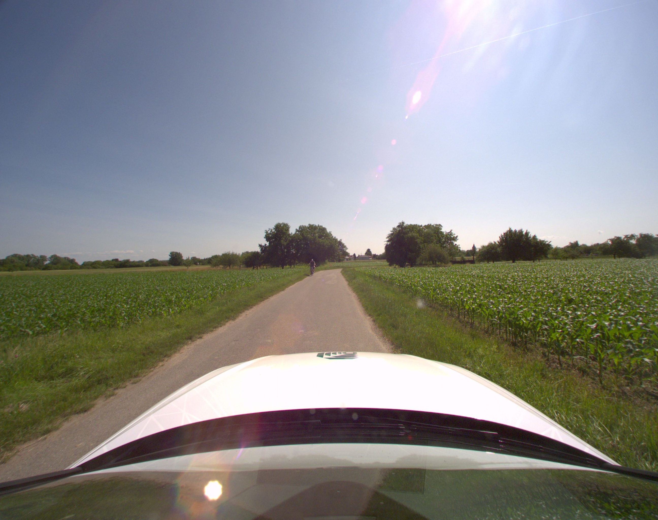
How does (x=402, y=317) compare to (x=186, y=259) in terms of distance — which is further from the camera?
(x=186, y=259)

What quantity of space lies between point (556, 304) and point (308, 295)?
8623 millimetres

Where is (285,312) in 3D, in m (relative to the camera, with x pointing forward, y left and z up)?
(7.54, 1.47, -1.62)

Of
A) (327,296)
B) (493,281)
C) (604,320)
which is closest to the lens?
(604,320)

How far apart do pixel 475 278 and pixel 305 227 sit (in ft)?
187

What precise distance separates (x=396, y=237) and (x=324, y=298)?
46.8 meters

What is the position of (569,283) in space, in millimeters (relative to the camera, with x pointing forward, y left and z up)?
(13558, -12984, -1343)

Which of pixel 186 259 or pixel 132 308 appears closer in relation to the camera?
pixel 132 308

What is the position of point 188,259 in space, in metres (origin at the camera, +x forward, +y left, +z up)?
(72.48, 42.66, -0.29)

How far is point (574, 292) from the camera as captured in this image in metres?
10.4

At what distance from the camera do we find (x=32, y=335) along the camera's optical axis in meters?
8.11

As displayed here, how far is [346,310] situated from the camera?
7618 mm

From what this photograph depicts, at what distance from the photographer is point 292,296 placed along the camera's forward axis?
434 inches

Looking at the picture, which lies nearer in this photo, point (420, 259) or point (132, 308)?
point (132, 308)

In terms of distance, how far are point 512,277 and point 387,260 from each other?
3699 cm

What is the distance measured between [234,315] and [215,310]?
1.04 meters

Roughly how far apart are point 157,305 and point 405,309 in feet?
34.0

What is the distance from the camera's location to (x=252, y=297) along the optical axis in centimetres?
952

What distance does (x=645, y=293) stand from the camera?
34.4 ft

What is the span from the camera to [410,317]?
5.36 metres

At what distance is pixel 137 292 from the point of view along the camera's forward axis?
681 inches

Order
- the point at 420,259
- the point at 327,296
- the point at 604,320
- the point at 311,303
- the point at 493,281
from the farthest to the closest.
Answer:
the point at 420,259, the point at 493,281, the point at 327,296, the point at 311,303, the point at 604,320

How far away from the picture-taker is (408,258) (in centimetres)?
5197
